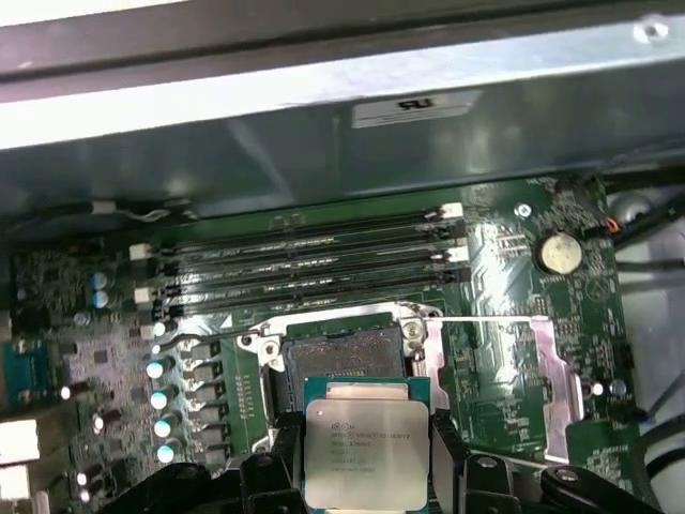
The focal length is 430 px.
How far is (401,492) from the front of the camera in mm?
145

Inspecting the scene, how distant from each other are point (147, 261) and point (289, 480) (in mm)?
136

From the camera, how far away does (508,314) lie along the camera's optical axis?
0.698ft

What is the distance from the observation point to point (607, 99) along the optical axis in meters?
0.114

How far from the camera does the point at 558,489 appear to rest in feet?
0.331

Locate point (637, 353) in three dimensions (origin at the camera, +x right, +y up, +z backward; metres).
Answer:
(0.160, -0.050, -0.226)

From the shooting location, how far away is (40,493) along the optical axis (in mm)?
196

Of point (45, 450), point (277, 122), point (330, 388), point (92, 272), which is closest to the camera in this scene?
point (277, 122)

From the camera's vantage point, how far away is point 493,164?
183 mm

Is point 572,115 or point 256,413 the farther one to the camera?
point 256,413

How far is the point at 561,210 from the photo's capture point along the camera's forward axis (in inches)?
8.41

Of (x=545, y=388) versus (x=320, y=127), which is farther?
(x=545, y=388)

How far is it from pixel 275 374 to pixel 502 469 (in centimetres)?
12.8

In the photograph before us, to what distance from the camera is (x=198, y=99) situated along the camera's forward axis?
6.5 cm

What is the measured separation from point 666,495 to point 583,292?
11.9 cm

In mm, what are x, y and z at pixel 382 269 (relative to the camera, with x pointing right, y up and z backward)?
(21, -4, -212)

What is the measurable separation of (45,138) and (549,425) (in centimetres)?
18.4
